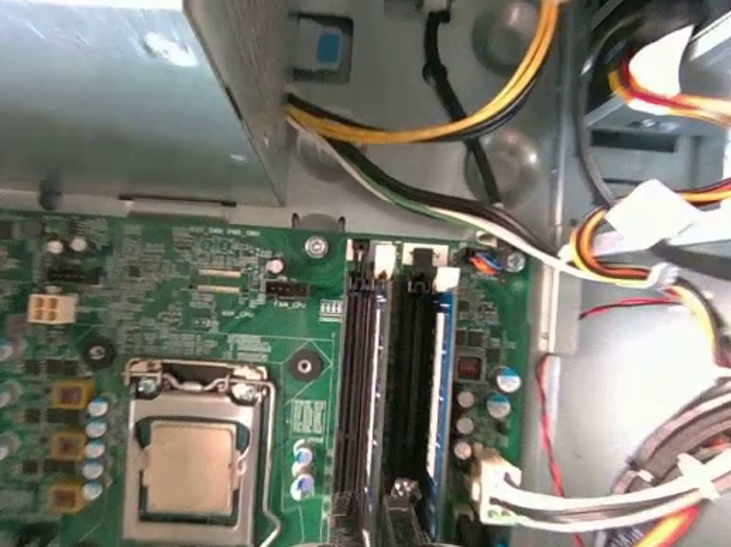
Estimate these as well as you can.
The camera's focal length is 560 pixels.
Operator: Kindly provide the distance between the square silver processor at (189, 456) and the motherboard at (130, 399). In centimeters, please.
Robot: 3.0 centimetres
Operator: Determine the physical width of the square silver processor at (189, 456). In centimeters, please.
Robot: 3.3 centimetres
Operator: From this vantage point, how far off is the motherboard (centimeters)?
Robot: 20.1 centimetres
